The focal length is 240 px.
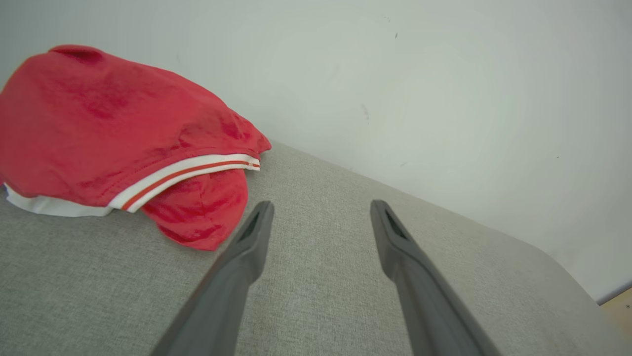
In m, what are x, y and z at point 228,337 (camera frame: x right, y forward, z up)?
(-0.024, 0.064, -0.040)

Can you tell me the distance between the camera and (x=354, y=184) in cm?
40.1

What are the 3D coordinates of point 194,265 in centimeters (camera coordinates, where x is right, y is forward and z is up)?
(-9.6, 18.9, -6.0)

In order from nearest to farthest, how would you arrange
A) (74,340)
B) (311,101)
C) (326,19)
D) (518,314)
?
1. (74,340)
2. (518,314)
3. (326,19)
4. (311,101)

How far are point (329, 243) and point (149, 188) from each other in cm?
17.3

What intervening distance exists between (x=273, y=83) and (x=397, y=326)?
526 mm

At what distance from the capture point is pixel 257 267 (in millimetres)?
85

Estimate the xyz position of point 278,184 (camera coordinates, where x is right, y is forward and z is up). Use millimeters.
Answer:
(-47, 311, 6)

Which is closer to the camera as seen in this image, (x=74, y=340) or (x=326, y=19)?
(x=74, y=340)

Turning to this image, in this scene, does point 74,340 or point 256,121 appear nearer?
point 74,340

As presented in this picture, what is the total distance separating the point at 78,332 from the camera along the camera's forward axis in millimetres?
134

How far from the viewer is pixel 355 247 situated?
27.3 cm

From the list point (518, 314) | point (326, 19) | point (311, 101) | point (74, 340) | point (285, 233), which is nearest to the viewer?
point (74, 340)

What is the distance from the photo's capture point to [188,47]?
0.515 meters

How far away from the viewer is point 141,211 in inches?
8.12

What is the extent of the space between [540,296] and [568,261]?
2.498 ft

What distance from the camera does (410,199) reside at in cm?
45.3

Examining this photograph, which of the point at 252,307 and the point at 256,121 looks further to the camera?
the point at 256,121

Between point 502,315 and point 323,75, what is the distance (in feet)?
1.735

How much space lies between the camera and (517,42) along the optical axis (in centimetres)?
49.2

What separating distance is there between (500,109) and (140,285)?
0.748 metres

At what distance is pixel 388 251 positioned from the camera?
0.082 metres

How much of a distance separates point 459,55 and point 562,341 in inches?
21.29
